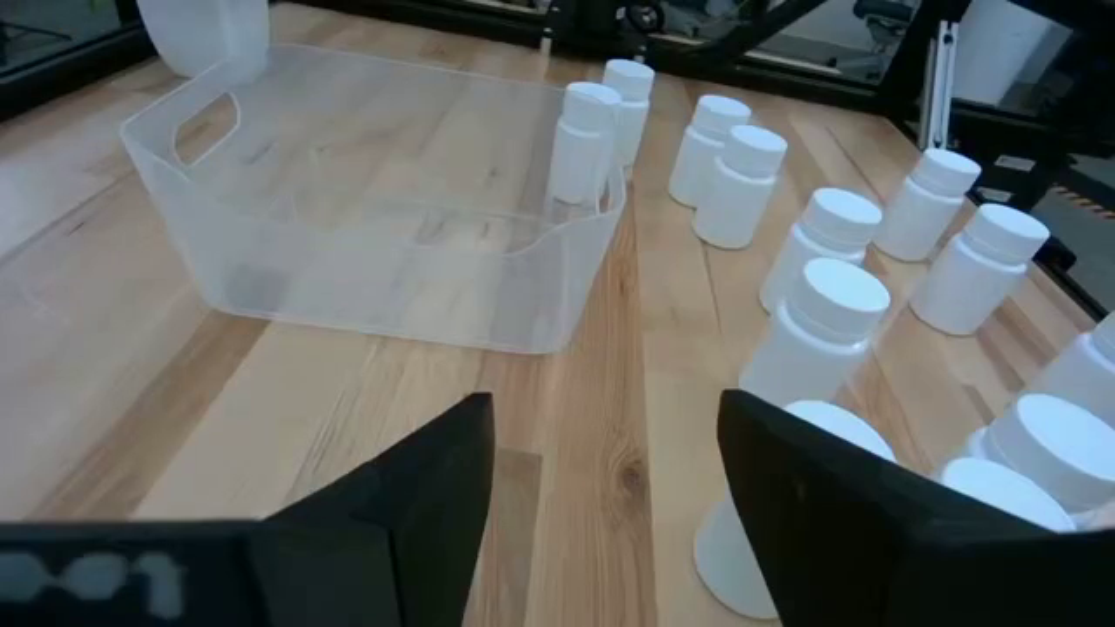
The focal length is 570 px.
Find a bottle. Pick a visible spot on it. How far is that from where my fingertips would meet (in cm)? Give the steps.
Where the fingertips would meet: pixel (613, 417), depth: about 11.0 cm
Bottle: pixel (978, 270), depth: about 31.2 cm
Forward = object depth - fingertip depth = 31.2 - 11.0 = 20.2 cm
Right of the fingertips: about 22.3 cm
Down from the fingertips: about -4.6 cm
Distance = sqrt(forward^2 + right^2 + down^2) = sqrt(20.2^2 + 22.3^2 + (-4.6)^2) = 30.4 cm
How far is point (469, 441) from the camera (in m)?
0.09
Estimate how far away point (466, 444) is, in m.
0.08
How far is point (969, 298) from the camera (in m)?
0.32
